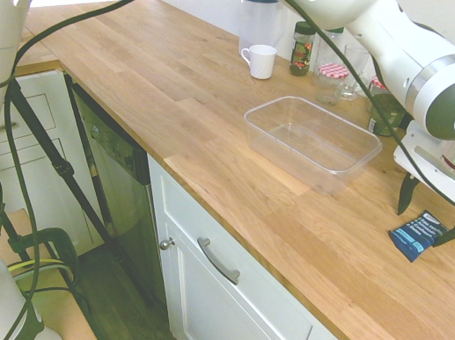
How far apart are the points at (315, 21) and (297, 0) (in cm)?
2.9
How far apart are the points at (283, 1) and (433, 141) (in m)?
0.357
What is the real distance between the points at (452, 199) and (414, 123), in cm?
13.4
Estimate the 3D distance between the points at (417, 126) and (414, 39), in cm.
16.0
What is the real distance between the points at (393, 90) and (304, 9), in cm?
23.0
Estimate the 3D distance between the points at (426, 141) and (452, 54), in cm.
17.0
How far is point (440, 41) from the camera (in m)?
0.425
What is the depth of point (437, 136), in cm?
40.9
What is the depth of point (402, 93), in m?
0.438
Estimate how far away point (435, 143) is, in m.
0.525
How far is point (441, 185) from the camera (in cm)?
53.6
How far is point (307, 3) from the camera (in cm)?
27.4
